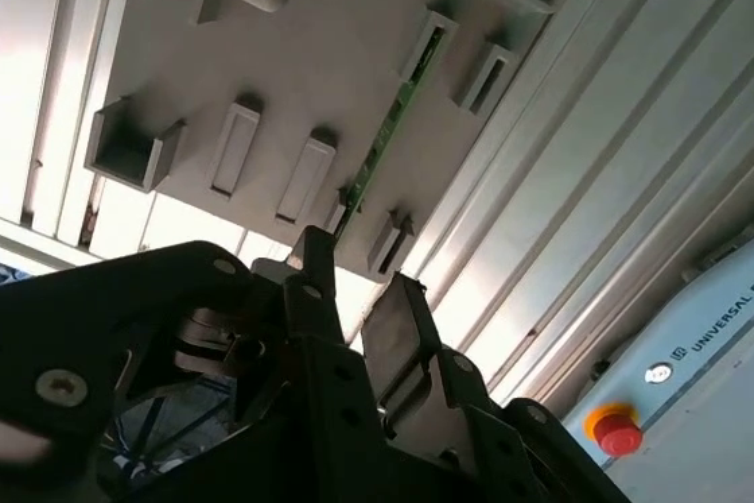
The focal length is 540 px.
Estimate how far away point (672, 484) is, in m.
0.419
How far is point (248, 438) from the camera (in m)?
0.080
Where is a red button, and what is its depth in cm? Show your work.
Position in the image: (617, 433)
Edges: (607, 415), (627, 453)
Apparent span = sqrt((627 - 607)^2 + (453 - 415)^2) = 43 px
True span ≈ 2.9 cm
Depth = focal length * true span / apparent span = 540 * 2.9 / 43 = 36.4 cm
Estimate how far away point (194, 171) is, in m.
0.329
